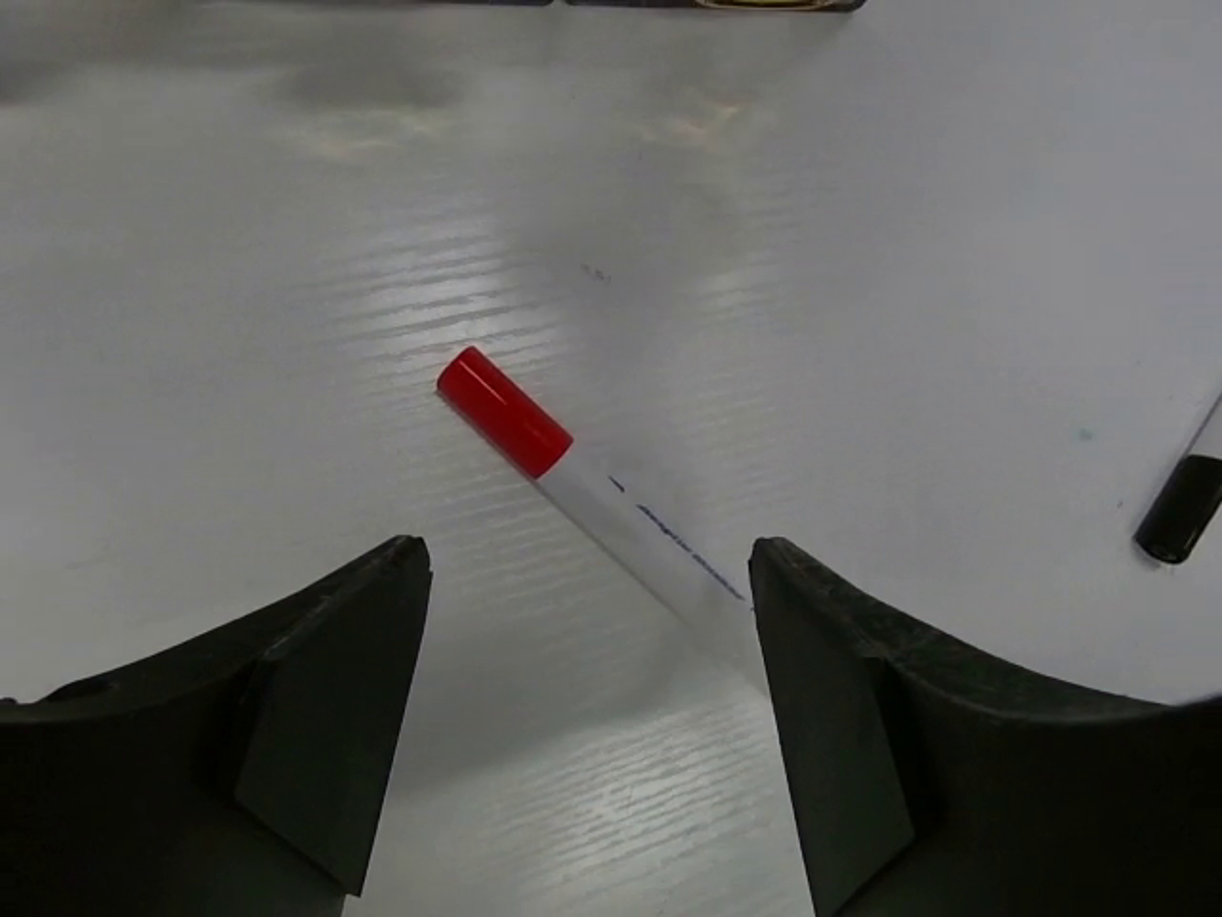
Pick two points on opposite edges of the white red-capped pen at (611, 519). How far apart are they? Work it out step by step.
Actual size ≈ 1.4 cm
Edges: (593, 539), (635, 495)
Apparent size = √((635 - 593)² + (539 - 495)²) = 61 px
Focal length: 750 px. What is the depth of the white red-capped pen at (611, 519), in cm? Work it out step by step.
Depth = focal length × actual size / apparent size = 750 × 1.4 / 61 = 17.2 cm
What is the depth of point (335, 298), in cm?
15.7
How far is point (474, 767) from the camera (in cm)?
15.9
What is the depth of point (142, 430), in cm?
14.7
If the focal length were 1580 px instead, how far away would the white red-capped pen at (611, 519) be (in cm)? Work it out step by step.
Depth = focal length × actual size / apparent size = 1580 × 1.4 / 61 = 36.3 cm
